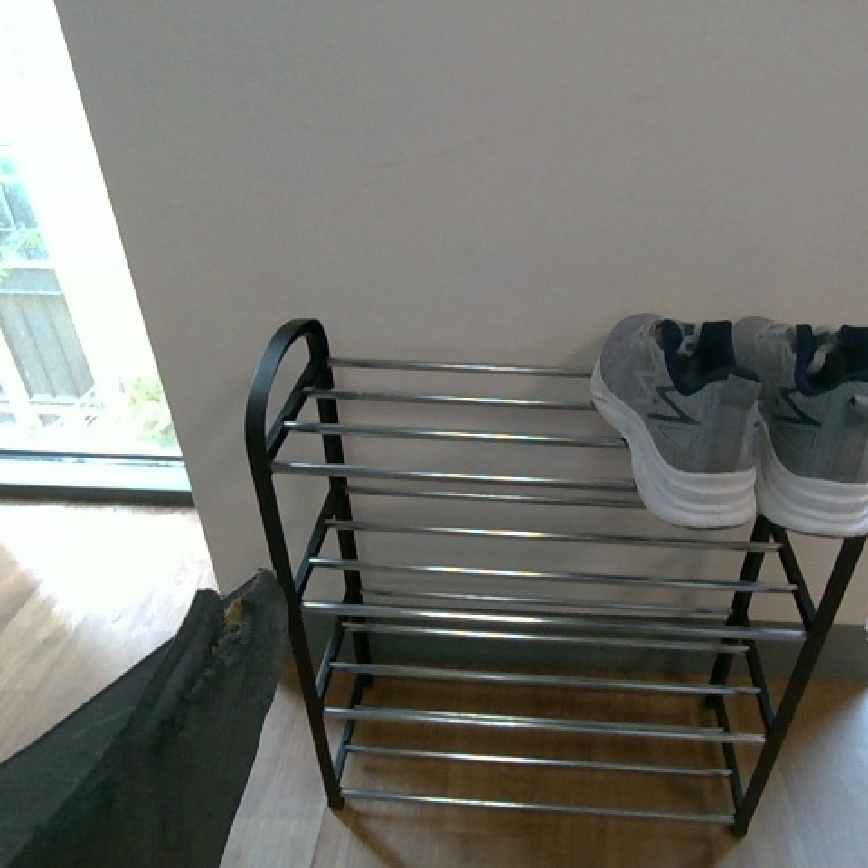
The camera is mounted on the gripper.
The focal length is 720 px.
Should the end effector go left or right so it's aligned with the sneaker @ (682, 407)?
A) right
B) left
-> A
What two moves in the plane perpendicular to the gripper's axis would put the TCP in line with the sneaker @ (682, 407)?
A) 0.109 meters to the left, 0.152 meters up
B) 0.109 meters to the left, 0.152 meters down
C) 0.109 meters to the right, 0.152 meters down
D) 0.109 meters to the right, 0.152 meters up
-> C
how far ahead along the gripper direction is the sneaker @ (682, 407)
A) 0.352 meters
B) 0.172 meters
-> A
